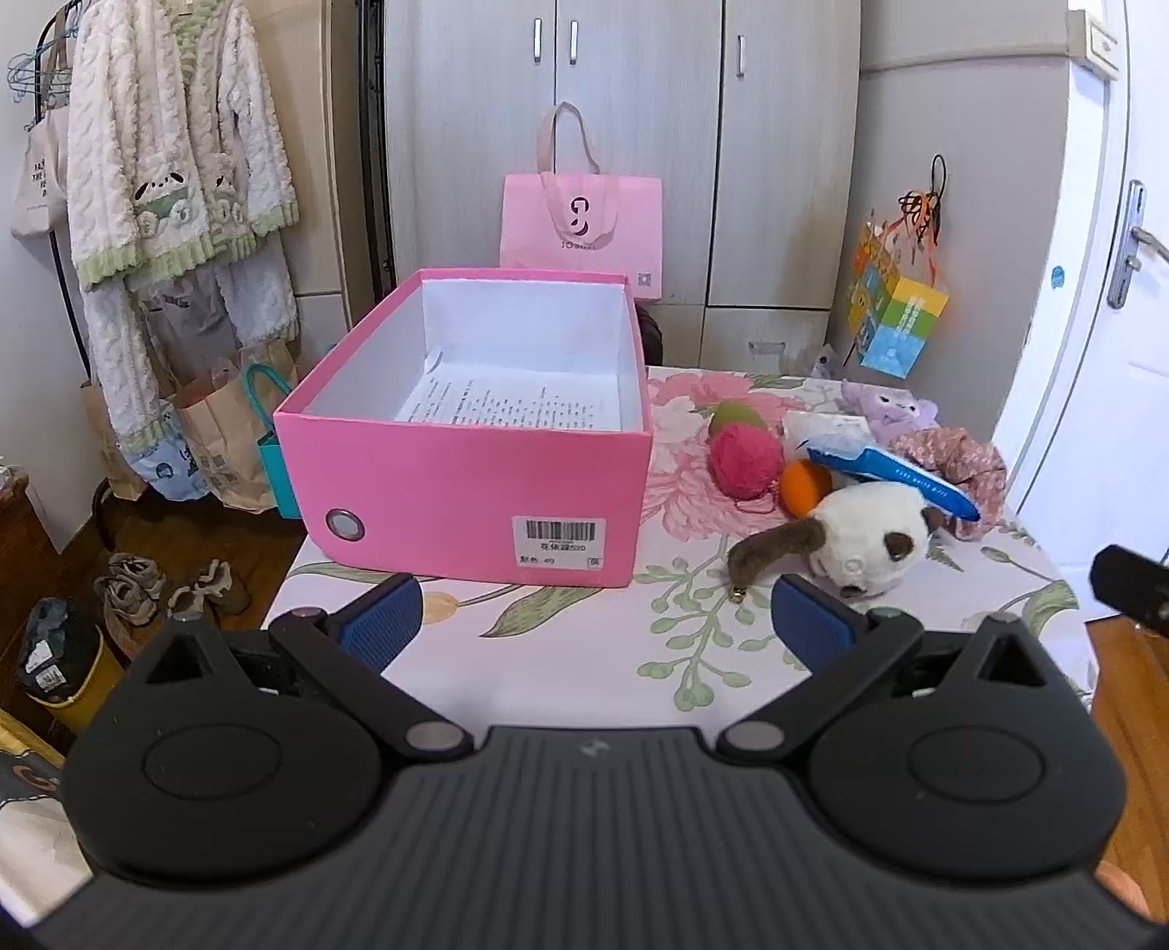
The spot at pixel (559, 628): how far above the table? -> 0 mm
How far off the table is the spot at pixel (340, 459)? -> 88 mm
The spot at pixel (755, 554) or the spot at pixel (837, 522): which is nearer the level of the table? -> The spot at pixel (755, 554)
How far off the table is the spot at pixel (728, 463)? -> 25 mm
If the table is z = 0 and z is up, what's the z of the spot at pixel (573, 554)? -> 29 mm
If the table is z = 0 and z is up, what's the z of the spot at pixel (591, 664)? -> 0 mm
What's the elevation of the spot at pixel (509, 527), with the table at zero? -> 48 mm
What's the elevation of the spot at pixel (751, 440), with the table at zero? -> 39 mm
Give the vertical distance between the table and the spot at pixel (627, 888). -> 188 mm
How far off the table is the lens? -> 241 mm
